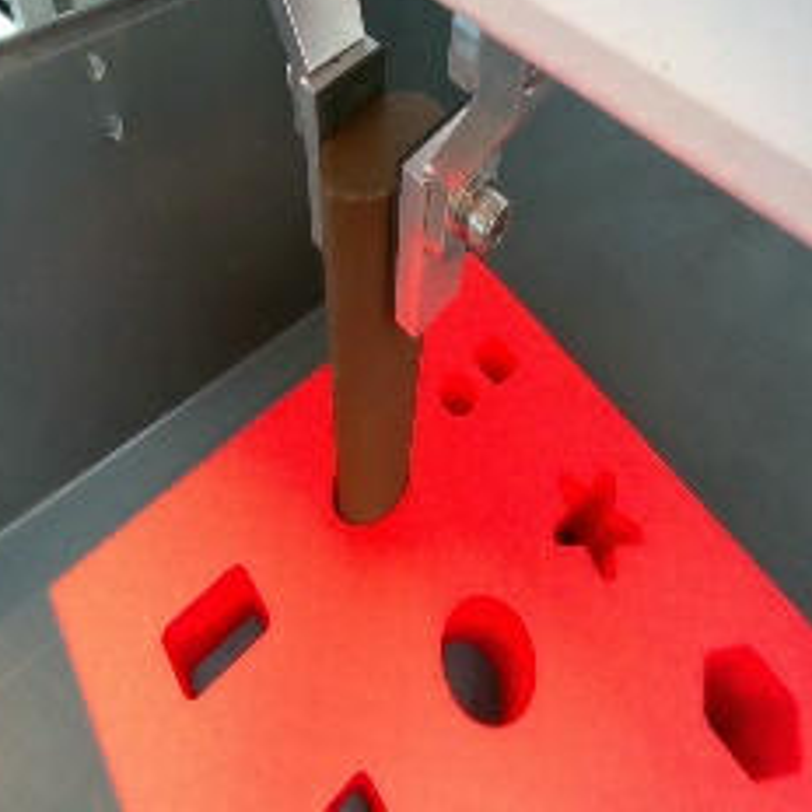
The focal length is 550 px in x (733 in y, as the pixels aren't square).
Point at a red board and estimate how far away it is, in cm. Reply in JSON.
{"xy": [638, 656], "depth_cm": 20.3}
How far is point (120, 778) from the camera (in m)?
0.18
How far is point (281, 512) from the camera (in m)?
0.22
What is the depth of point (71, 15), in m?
0.21
